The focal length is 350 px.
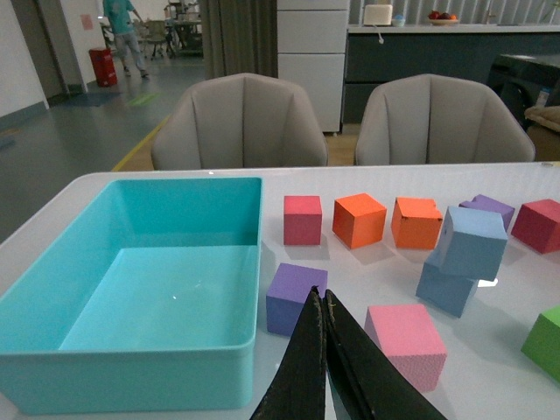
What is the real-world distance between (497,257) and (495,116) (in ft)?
2.48

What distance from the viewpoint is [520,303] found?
452mm

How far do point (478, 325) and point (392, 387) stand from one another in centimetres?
43.2

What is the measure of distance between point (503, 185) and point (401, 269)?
1.330 ft

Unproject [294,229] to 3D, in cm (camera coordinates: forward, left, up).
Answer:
(54.3, -2.3, -2.2)

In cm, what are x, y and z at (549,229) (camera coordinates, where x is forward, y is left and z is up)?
(51.5, -40.2, -2.2)

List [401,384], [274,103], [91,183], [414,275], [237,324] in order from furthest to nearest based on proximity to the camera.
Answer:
[274,103], [91,183], [414,275], [237,324], [401,384]

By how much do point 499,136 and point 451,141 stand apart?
0.384 ft

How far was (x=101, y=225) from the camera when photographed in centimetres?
49.5

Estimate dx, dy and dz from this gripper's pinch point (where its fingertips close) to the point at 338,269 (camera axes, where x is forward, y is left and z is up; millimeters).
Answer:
(412, -77, -58)

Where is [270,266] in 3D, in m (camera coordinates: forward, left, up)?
(0.521, 0.013, -0.076)

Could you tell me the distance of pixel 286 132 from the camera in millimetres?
964

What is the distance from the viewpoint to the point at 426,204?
0.55 meters

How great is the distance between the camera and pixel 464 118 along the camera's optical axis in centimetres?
98.6

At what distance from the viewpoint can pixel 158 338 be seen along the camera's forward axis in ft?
1.34

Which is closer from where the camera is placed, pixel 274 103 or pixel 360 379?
pixel 360 379

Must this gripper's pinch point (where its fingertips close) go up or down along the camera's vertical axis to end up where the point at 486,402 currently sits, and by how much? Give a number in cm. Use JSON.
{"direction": "down", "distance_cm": 16.3}

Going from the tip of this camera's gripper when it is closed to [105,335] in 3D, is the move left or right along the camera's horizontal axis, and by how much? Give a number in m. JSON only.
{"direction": "left", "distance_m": 0.215}

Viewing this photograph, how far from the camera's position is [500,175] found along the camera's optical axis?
2.572ft

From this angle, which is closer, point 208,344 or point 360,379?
point 360,379

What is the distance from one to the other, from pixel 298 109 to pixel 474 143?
1.675 ft

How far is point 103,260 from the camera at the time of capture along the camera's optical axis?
0.50 metres

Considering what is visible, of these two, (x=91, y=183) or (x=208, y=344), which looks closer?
(x=208, y=344)

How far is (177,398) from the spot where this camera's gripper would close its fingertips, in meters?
0.28

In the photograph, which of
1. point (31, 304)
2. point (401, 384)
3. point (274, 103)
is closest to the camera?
point (401, 384)

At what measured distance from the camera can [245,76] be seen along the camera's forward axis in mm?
1012

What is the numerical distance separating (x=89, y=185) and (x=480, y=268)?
0.74 metres
